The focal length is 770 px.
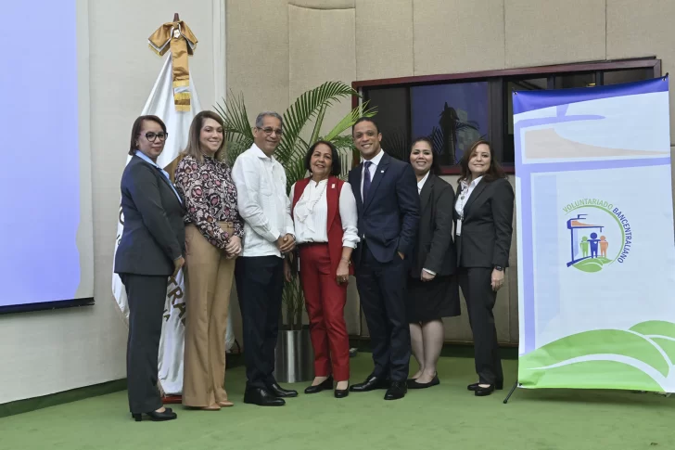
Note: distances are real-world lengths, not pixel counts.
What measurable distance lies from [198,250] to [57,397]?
1.23m

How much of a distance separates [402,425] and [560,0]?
12.3 ft

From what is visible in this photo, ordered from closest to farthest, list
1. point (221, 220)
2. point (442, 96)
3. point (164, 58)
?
point (221, 220)
point (164, 58)
point (442, 96)

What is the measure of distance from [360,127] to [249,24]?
1983mm

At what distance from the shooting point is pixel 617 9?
5.71 metres

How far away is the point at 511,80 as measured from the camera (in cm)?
612

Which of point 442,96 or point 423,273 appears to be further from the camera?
point 442,96

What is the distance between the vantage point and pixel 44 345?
4273mm

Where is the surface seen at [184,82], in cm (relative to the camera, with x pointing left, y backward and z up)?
(95, -475, 88)

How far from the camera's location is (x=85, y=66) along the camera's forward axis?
456 cm

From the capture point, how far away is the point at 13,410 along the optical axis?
409cm

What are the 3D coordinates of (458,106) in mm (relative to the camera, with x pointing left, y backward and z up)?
(-991, -6270, 972)

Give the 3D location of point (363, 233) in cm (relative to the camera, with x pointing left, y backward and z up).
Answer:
(-16, -455, -5)

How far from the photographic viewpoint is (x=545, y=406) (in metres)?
4.06

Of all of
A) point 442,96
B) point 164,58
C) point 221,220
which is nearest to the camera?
point 221,220

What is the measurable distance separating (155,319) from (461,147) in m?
3.30

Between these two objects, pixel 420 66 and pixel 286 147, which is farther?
pixel 420 66

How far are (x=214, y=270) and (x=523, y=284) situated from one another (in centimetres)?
168

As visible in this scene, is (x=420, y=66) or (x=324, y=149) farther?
(x=420, y=66)

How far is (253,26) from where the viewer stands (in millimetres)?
6148

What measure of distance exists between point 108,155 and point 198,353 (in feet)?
4.76

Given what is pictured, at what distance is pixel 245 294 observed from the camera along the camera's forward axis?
428 cm

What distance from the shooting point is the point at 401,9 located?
6.40m
